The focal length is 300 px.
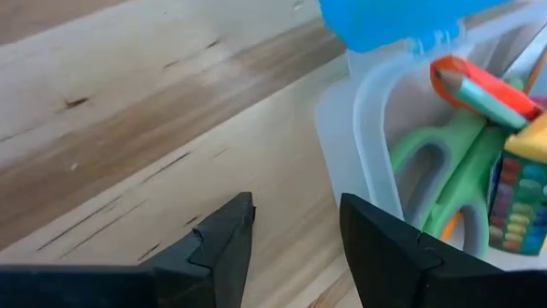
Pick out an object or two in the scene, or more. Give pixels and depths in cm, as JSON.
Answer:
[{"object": "orange-red pen", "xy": [479, 82], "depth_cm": 12.2}]

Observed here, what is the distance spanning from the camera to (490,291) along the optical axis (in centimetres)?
4.3

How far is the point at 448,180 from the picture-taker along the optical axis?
0.136m

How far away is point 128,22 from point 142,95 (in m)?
0.020

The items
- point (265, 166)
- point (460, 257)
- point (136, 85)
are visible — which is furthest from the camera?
point (265, 166)

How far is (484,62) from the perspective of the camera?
0.509 ft

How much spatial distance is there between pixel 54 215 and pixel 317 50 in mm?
101

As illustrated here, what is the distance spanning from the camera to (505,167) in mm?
129

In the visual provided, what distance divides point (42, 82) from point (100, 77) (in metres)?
0.014

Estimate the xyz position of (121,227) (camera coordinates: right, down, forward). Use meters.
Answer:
(-0.046, 0.022, 0.092)

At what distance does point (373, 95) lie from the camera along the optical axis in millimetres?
111

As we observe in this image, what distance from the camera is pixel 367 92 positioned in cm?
11.0

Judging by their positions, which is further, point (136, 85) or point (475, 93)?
point (475, 93)

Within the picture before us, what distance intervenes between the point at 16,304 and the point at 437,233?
0.141 meters

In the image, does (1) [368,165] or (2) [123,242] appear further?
(1) [368,165]

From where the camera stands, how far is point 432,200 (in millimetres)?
133

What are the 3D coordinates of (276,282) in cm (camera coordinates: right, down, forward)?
(0.1, 5.1, 12.0)

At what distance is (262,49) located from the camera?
0.106 meters
